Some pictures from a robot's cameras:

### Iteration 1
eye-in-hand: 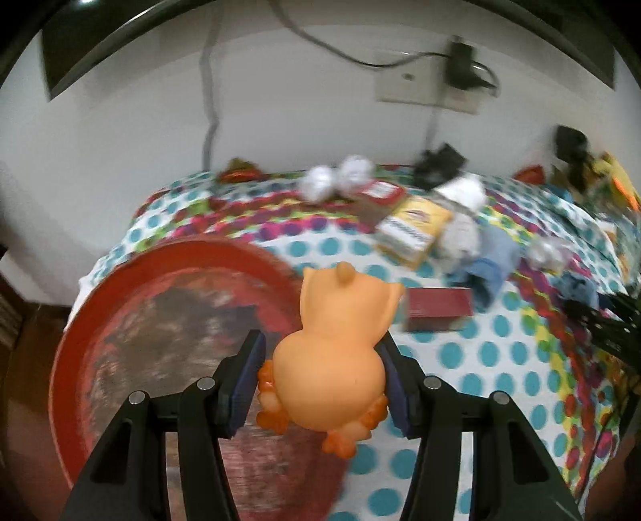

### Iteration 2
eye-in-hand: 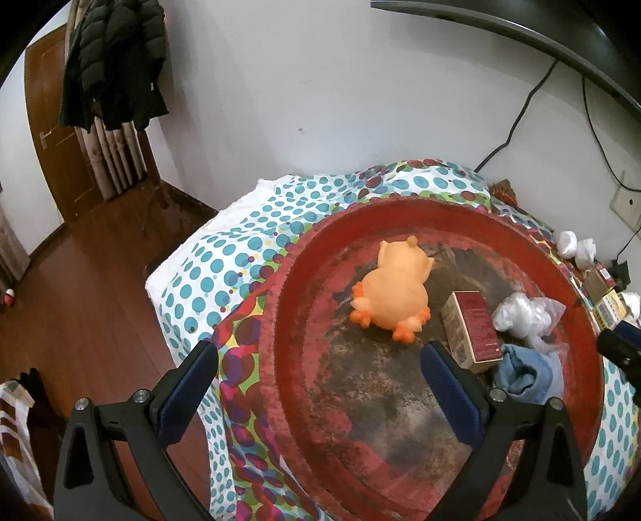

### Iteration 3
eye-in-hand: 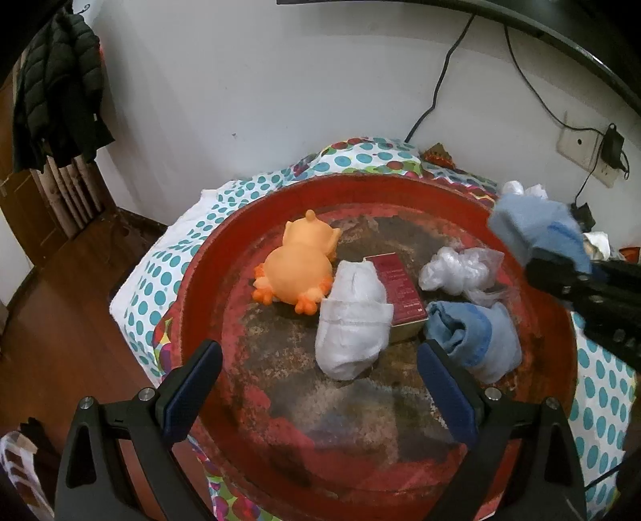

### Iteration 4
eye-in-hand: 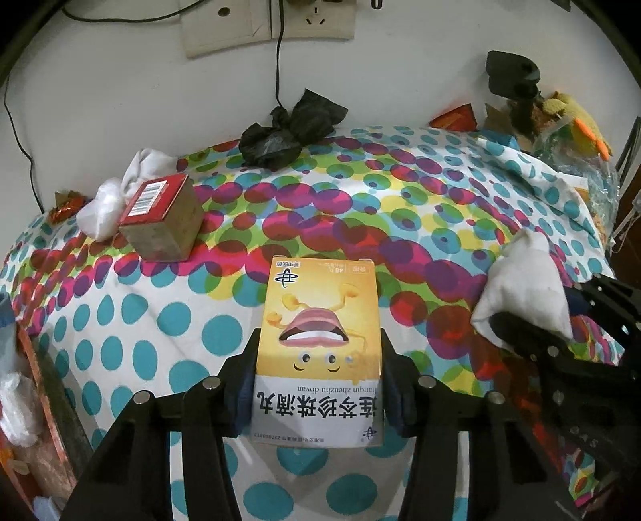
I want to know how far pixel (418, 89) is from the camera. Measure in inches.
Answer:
The depth is 9.4 in.
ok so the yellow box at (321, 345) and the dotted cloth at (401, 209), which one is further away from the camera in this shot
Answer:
That would be the dotted cloth.
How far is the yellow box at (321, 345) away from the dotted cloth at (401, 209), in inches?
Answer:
That's roughly 5.3 in.
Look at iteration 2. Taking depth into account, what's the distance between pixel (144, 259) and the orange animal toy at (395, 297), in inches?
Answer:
I'd say 57.8 in.
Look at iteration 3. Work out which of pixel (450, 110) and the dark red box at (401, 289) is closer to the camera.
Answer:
The dark red box at (401, 289) is nearer.
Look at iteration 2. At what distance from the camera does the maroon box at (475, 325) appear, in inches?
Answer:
Estimated at 6.0 in.
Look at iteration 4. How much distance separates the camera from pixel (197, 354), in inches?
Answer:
Around 4.8 in.
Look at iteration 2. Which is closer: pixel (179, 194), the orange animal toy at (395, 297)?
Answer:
Should be the orange animal toy at (395, 297).
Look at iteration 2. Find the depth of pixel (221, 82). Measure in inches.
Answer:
About 24.6 in.
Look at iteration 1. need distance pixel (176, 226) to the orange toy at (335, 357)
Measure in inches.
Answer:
Best guess: 12.3 in.
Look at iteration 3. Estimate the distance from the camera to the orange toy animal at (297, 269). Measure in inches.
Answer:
Around 6.6 in.
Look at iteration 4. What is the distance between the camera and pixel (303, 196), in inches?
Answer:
Around 7.5 in.
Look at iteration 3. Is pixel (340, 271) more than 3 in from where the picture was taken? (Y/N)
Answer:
Y
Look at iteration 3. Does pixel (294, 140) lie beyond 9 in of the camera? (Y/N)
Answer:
Y
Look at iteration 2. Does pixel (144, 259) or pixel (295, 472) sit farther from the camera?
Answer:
Pixel (144, 259) is further.
